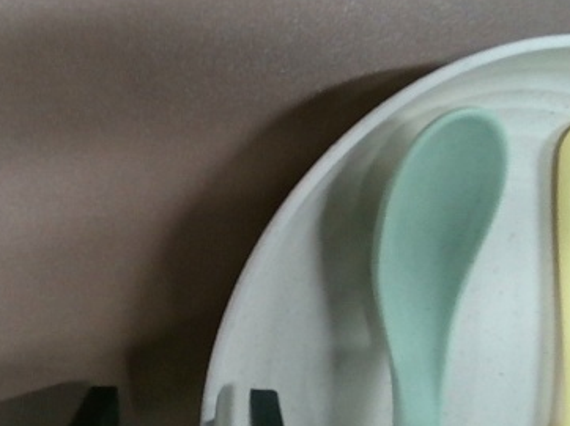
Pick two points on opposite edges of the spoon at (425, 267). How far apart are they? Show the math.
Real span: about 8.2 cm
Edges: (393, 400), (464, 110)
Span in the image = sqrt((464 - 393)^2 + (400 - 110)^2) = 299 px
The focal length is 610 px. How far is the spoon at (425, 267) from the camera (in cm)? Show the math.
Distance from the camera = focal length * real span / span in the image = 610 * 8.2 / 299 = 16.7 cm
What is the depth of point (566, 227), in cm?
18.6
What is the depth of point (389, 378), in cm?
18.2
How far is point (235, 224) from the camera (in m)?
0.161
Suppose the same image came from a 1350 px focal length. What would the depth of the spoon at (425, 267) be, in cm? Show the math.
Distance from the camera = focal length * real span / span in the image = 1350 * 8.2 / 299 = 37.0 cm
